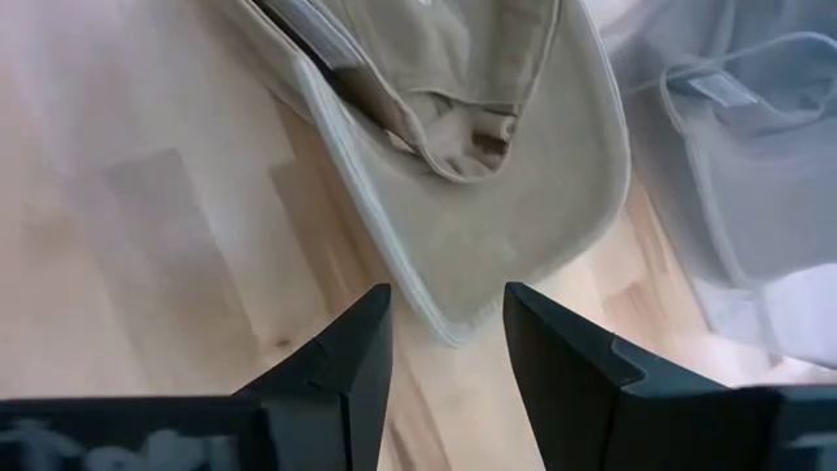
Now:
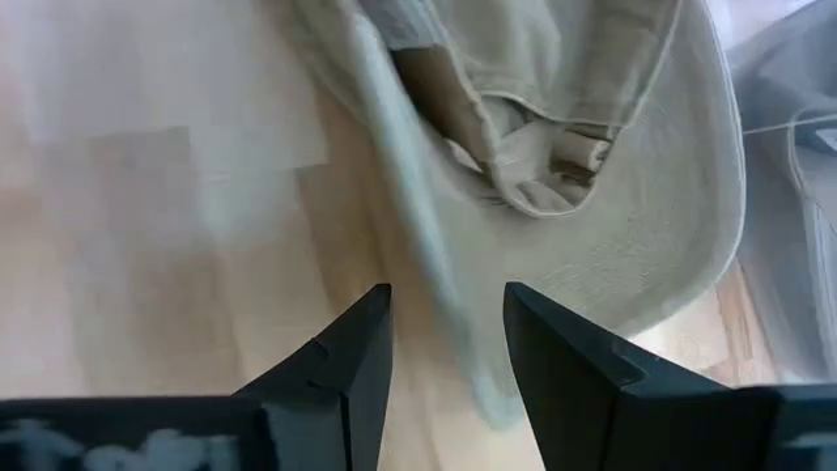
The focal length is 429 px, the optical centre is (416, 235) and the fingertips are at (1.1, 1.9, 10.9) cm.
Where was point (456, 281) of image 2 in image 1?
[405, 250]
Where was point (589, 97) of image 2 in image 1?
[497, 82]
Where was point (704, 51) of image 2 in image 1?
[582, 34]
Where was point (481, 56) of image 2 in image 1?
[403, 61]
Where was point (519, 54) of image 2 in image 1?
[434, 54]
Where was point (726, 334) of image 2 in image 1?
[642, 254]
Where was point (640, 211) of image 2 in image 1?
[550, 167]
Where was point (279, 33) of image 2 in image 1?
[235, 59]
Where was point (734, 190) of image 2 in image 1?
[619, 140]
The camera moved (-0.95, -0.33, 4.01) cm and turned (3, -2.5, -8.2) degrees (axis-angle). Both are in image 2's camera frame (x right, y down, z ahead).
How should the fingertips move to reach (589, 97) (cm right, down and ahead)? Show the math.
Same point in image 1: (497, 82)
Lens distortion: small
Corrected for the turn = (497, 82) rotated by (-3, 2.5, 8.2) degrees = (534, 120)
Disparity in x = 534 - 589 = -55 px
Pixels from centre = 534 - 416 = 118 px
Depth = (focal length · move right - pixels from centre · move ahead) / disparity = (429 · (-0.95) - 118 · 4.01) / (-55) = (-407.55 - 473.18) / (-55) = -880.73 / (-55) = 16.0 cm
Right of the camera = (x - centre x) · depth / focal length = (589 - 416) · 16.0 / 429 = 6.5 cm
Down from the camera = (y - centre y) · depth / focal length = (97 - 235) · 16.0 / 429 = -5.1 cm
From the fingertips = (right, down, depth) - fingertips = (6.5, -5.1, 16.0) - (1.1, 1.9, 10.9) = (5.4, -7.0, 5.1) cm
Between the fingers? no
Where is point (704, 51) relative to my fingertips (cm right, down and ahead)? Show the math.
Same point in image 1: (582, 34)
Lens distortion: small
Corrected for the turn = (582, 34) rotated by (-3, 2.5, 8.2) degrees = (626, 84)
Disparity in x = 626 - 704 = -78 px
Pixels from centre = 626 - 416 = 210 px
Depth = (focal length · move right - pixels from centre · move ahead) / disparity = (429 · (-0.95) - 210 · 4.01) / (-78) = (-407.55 - 842.1) / (-78) = -1249.65 / (-78) = 16.0 cm
Right of the camera ≈ 10.9 cm
Down from the camera ≈ -6.9 cm
From the fingertips = (right, down, depth) - fingertips = (10.9, -6.9, 16.0) - (1.1, 1.9, 10.9) = (9.8, -8.8, 5.1) cm
Between the fingers? no
